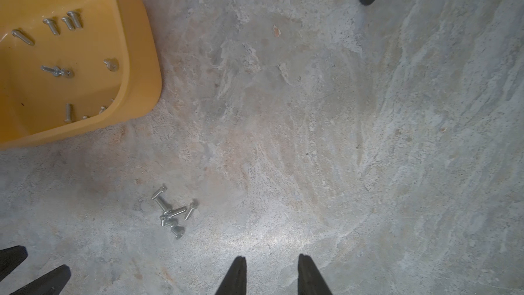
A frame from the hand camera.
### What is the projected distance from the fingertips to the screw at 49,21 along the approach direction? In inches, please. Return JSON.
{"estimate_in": 8.7}

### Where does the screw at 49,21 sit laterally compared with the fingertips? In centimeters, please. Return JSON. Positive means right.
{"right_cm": -27.8}

